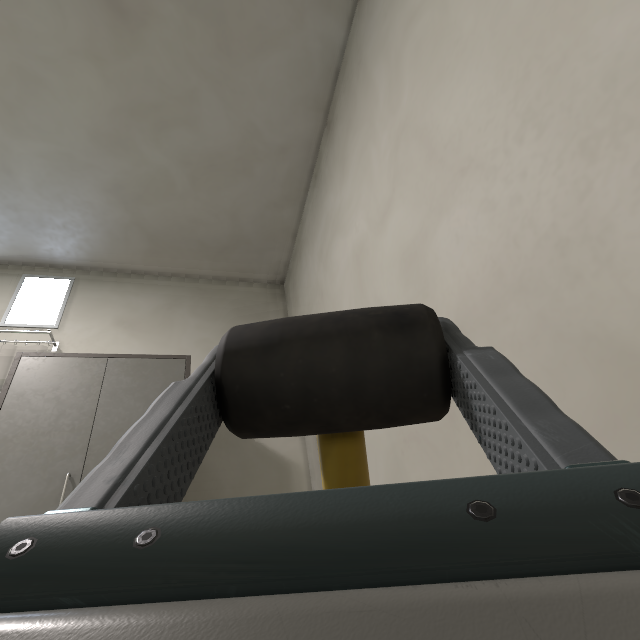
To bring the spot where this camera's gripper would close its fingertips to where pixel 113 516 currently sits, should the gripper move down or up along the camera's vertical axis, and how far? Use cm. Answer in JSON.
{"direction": "down", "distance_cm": 2.2}

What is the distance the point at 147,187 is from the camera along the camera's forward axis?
263.2 cm

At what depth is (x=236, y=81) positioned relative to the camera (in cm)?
223.1

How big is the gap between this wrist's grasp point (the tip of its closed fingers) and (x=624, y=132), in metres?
0.81

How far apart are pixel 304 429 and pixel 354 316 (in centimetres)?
5.5

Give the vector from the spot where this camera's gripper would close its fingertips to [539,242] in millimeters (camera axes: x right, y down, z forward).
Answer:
(478, -188, 654)

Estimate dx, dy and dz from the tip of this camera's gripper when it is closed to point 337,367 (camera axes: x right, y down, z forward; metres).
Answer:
(0.001, 0.003, -0.046)

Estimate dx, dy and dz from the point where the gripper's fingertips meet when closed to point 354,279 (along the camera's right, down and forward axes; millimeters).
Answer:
(162, -214, 1694)

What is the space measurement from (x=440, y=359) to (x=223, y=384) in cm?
9.2

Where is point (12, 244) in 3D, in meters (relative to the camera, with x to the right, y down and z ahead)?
(-2.208, -0.542, 2.802)

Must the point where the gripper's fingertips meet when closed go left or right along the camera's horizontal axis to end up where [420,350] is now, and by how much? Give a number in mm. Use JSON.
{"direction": "right", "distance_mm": 35}

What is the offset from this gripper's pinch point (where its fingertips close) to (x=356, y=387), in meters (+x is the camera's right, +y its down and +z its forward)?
(0.009, 0.011, -0.047)

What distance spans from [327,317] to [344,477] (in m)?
0.07

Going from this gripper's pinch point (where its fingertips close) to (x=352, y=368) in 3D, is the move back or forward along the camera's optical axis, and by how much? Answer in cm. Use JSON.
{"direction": "back", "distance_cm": 4.6}

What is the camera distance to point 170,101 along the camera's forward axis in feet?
7.40

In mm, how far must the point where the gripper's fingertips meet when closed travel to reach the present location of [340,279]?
1905

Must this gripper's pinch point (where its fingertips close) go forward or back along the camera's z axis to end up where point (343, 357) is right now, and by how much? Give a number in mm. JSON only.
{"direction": "back", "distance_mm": 45}

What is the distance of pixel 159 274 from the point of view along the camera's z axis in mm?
3222

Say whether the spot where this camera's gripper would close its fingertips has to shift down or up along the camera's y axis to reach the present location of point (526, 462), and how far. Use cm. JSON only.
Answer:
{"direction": "down", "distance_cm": 1.8}

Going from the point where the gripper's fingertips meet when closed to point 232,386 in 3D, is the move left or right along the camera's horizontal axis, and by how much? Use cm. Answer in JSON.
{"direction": "left", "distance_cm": 4.4}
